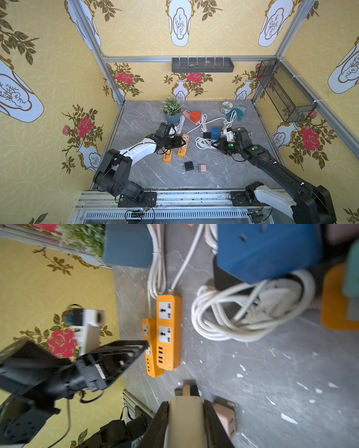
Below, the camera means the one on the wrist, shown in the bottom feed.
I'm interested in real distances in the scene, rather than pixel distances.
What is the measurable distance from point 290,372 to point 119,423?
49.8 centimetres

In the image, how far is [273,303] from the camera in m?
0.135

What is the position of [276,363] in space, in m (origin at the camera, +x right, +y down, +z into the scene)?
(0.123, 0.033, 0.166)

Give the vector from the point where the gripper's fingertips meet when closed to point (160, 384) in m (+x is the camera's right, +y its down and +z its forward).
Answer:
(-0.068, 0.090, 0.296)

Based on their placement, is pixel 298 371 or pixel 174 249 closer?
pixel 298 371

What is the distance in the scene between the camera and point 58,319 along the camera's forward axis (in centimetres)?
56.3

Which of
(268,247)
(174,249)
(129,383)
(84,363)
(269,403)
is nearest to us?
(268,247)

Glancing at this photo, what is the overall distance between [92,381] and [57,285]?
1.990ft

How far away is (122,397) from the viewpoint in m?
0.728

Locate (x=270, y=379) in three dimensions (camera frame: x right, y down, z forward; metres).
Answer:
(0.120, 0.055, 0.172)

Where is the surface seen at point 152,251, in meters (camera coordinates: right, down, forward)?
(-0.077, -0.205, 0.324)

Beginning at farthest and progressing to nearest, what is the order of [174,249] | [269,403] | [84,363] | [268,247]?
1. [174,249]
2. [84,363]
3. [269,403]
4. [268,247]

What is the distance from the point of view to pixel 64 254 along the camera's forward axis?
56.4 cm

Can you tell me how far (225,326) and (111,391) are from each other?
74.5 cm

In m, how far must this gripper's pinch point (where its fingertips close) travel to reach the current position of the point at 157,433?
0.033

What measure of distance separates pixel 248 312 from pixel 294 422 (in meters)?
0.140

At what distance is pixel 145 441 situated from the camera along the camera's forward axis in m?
0.061

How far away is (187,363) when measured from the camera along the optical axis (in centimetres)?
29.5

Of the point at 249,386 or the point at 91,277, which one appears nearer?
the point at 249,386

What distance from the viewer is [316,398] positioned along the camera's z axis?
141 millimetres

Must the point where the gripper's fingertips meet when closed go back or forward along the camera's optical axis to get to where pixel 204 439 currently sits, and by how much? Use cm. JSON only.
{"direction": "back", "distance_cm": 2.1}

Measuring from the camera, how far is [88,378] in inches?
7.95

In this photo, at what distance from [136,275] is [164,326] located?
287 mm

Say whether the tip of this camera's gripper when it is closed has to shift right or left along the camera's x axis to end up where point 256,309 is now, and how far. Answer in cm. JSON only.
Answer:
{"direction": "right", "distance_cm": 8.6}

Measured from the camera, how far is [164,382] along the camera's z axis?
37.4cm

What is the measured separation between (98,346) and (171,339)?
139 mm
